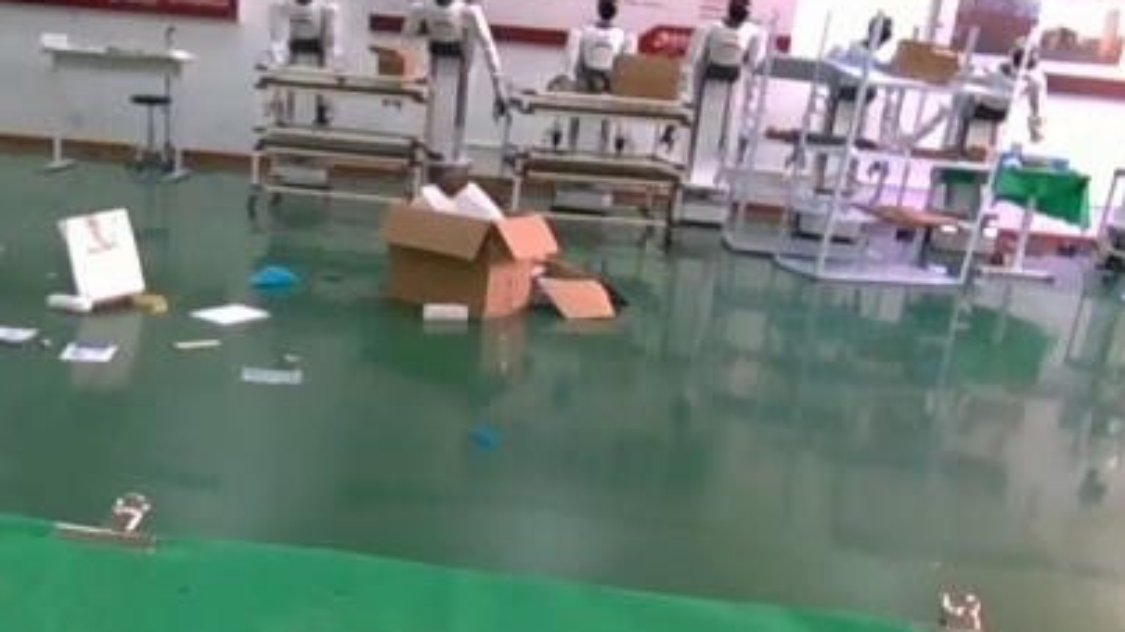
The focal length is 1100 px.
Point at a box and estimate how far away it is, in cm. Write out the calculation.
Position in the image: (444, 254)
Edges: (387, 255), (532, 268)
Span in pixels = sqrt((532 - 387)^2 + (268 - 255)^2) = 146 px
Physical span: about 52.7 cm
Depth = focal length * physical span / span in pixels = 1100 * 52.7 / 146 = 397.1 cm
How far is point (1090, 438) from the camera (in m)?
2.990
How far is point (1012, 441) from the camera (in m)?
2.927
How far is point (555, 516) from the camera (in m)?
2.389
